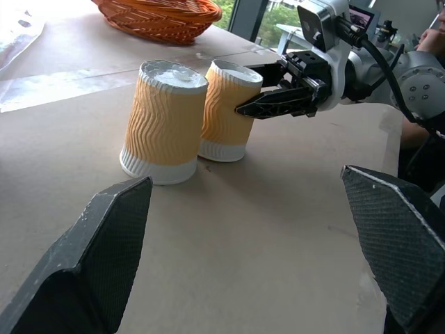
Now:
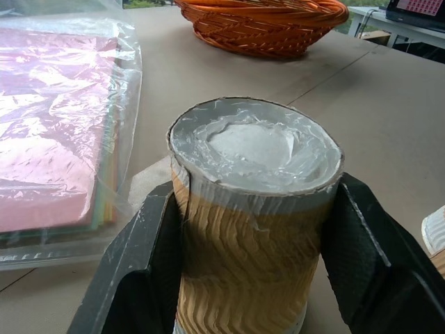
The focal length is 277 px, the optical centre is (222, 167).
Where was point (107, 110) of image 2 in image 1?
out of view
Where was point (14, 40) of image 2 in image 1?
out of view
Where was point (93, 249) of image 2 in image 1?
out of view
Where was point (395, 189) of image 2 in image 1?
hidden
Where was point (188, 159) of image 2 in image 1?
out of view
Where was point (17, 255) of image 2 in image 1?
out of view
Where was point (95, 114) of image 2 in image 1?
out of view
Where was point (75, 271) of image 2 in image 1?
out of view
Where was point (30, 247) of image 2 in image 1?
out of view
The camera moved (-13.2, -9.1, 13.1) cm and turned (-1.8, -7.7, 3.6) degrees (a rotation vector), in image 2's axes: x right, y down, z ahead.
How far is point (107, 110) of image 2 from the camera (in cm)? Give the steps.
Same point in image 1: out of view, so can't triangulate
Depth ≈ 18.7 cm
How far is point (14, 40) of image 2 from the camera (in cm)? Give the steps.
Same point in image 1: out of view, so can't triangulate
Depth ≈ 25.8 cm
